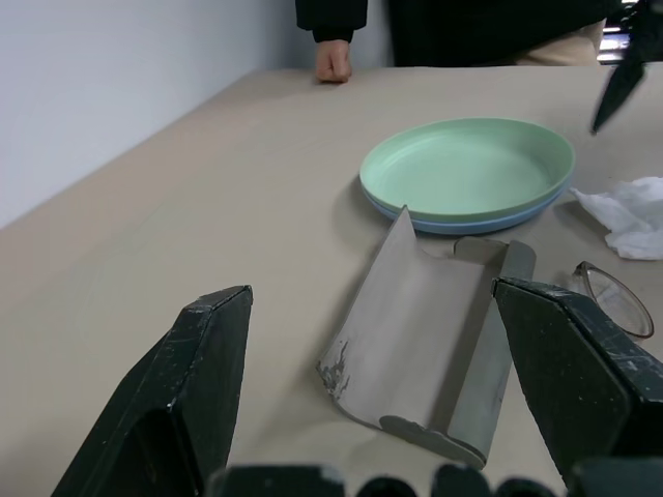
Q: Could you figure out which of the blue plate near <486, 224> and the point at <395, 137> is farther away?
A: the point at <395, 137>
Q: Is it more than 0.7 m from the camera to the point at <427, 270>? (Y/N)
A: N
Q: Give an estimate of the distance between the blue plate near <486, 224> and the point at <443, 133>. (in m)
A: 0.172 m
Q: distance from camera to the point at <478, 421>? (in m)
A: 0.201 m
